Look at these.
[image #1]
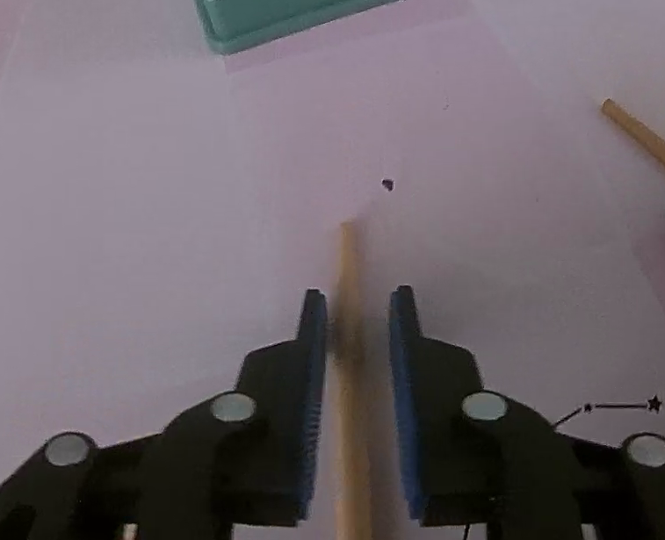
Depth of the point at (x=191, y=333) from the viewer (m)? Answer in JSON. {"result_m": 0.138}
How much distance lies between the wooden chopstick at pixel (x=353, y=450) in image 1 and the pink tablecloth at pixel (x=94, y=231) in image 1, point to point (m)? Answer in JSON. {"result_m": 0.099}
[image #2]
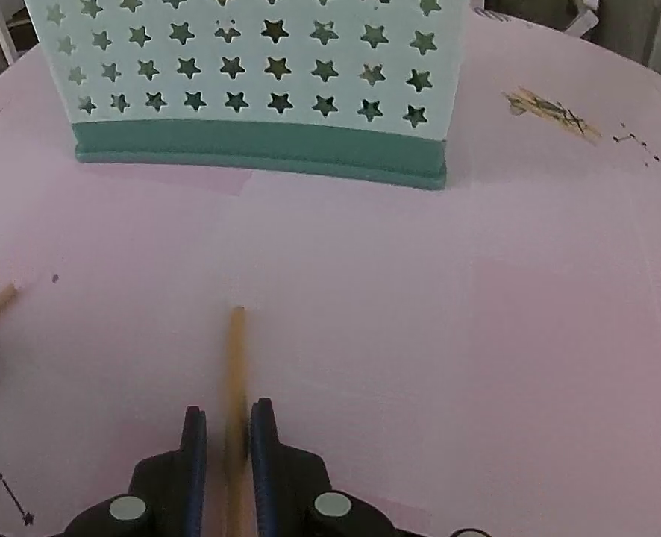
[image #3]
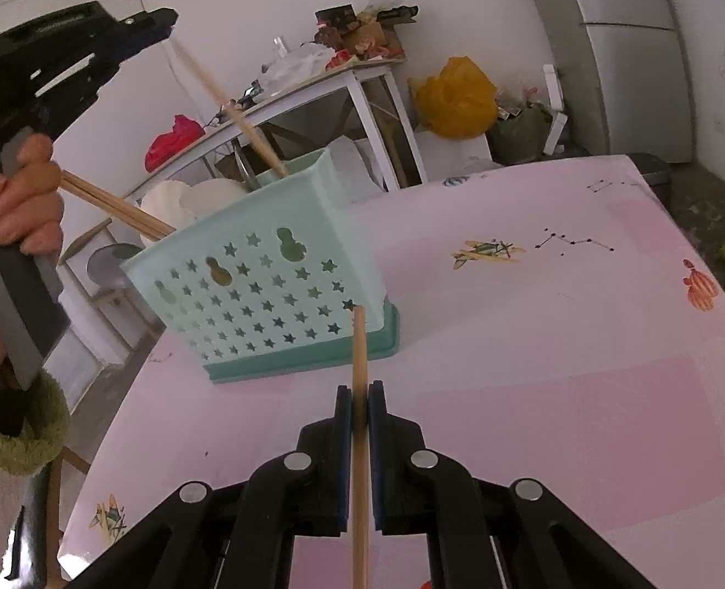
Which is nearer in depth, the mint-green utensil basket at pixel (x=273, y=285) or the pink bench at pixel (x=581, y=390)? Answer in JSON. {"result": "pink bench"}
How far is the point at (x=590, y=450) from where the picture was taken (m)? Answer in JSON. {"result_m": 0.132}
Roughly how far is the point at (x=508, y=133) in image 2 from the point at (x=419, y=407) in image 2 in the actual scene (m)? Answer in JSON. {"result_m": 0.176}
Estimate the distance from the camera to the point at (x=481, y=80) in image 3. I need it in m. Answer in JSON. {"result_m": 1.419}
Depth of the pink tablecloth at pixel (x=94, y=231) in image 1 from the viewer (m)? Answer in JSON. {"result_m": 0.155}
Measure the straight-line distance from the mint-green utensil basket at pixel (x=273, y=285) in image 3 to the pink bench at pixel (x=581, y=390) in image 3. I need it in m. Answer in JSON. {"result_m": 0.204}
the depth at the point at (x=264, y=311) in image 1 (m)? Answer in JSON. {"result_m": 0.139}
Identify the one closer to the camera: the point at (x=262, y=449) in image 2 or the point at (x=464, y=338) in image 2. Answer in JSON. {"result": "point at (x=262, y=449) in image 2"}
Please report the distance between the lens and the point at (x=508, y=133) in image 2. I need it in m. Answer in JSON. {"result_m": 0.241}
